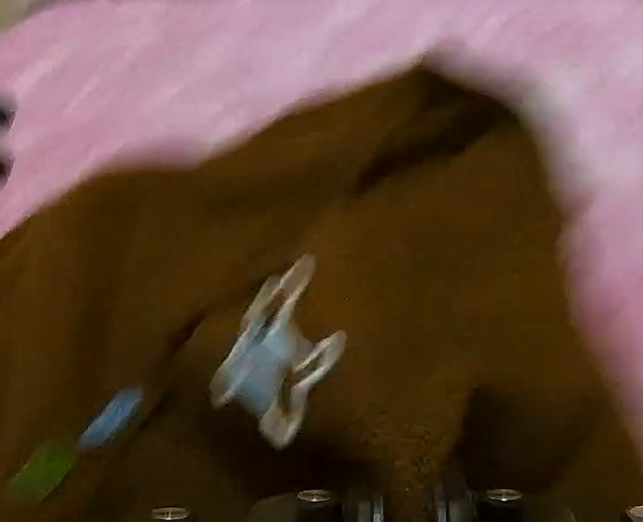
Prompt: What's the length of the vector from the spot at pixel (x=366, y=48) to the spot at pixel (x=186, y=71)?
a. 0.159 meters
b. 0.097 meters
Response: a

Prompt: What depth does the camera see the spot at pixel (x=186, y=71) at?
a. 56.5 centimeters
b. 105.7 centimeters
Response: a

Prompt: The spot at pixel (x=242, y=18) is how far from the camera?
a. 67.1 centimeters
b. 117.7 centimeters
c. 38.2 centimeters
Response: a

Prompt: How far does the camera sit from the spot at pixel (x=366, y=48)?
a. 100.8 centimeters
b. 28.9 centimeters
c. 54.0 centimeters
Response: c

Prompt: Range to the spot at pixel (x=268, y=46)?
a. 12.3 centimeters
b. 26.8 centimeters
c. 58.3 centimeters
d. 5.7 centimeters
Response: c

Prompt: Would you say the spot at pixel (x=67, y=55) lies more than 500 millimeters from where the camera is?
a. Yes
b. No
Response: a

